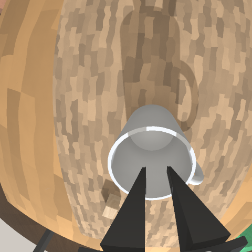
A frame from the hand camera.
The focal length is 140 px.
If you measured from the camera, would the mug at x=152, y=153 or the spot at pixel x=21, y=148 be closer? mug at x=152, y=153
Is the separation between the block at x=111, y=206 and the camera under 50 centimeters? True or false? true
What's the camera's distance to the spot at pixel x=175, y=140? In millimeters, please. 184
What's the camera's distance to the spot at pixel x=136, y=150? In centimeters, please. 19.7
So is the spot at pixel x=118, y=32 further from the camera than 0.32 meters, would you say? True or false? false
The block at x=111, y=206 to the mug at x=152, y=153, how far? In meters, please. 0.126
